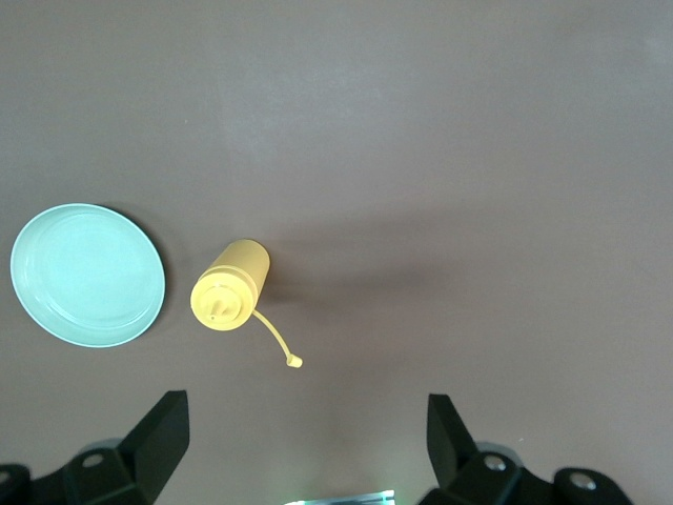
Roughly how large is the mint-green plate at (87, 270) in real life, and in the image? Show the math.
Actual size ≈ 19.9 cm
Edges: (17, 240), (159, 311)
Size in pixels = sqrt((159 - 17)^2 + (311 - 240)^2) = 159 px
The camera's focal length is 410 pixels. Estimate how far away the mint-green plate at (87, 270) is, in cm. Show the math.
Depth = focal length * actual size / size in pixels = 410 * 19.9 / 159 = 51.3 cm
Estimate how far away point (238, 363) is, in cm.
60.0
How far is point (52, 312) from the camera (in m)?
0.556
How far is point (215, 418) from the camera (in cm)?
62.1
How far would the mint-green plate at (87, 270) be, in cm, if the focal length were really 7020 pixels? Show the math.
Depth = focal length * actual size / size in pixels = 7020 * 19.9 / 159 = 878.6 cm
